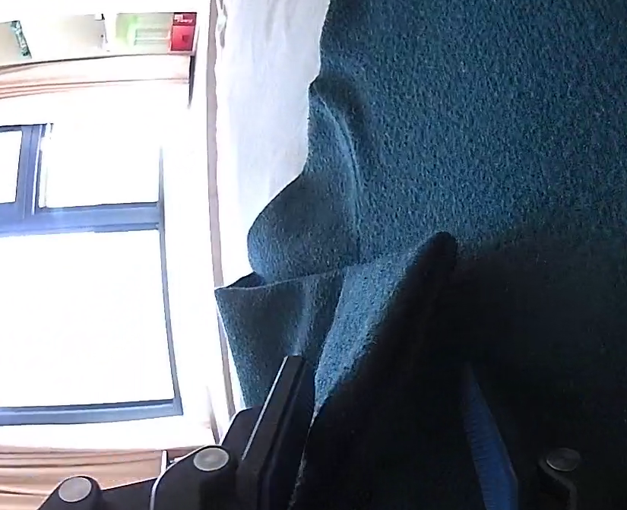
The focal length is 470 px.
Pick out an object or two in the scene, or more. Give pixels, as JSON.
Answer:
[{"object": "window", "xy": [48, 292]}, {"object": "cuff", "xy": [390, 308]}]

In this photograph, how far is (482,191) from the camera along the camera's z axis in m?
0.128

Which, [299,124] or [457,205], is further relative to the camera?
[299,124]

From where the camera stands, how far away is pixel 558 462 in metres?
0.070

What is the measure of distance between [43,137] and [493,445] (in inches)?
118.00

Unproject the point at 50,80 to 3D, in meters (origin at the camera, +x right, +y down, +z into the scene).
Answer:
(-1.515, -0.960, 2.272)

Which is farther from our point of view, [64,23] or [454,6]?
[64,23]

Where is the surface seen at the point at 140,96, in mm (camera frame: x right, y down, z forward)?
(-994, -870, 2462)

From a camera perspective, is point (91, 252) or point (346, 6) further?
point (91, 252)

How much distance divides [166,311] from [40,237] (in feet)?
2.865

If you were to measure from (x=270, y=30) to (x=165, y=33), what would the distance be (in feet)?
7.738

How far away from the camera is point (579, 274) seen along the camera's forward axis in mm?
96

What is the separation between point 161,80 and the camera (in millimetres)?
2452

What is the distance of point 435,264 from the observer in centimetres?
12.3

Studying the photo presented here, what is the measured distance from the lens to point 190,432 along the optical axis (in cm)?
223.4

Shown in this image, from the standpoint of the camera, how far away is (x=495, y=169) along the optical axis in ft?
0.398

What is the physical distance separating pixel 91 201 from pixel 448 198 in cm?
276.1

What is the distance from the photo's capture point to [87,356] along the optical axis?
245.8 centimetres
